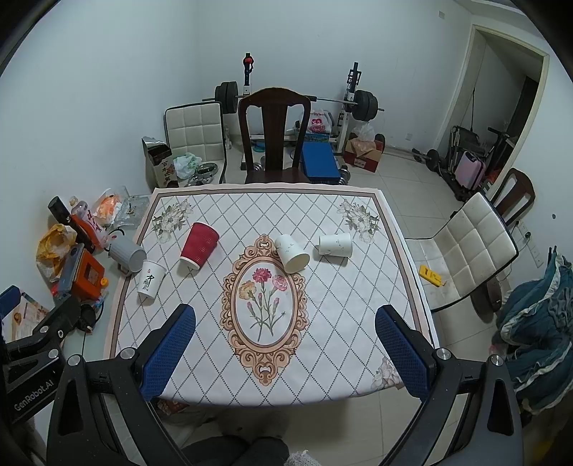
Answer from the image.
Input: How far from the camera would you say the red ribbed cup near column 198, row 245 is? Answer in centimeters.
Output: 56.4
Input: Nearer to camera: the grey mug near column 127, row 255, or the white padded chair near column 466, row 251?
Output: grey mug
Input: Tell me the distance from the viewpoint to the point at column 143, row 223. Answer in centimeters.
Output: 67.9
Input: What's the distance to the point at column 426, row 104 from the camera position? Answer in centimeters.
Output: 195.2
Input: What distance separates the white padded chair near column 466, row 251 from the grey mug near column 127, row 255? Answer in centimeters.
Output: 143.9
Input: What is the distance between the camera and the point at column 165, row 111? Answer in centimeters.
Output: 115.3
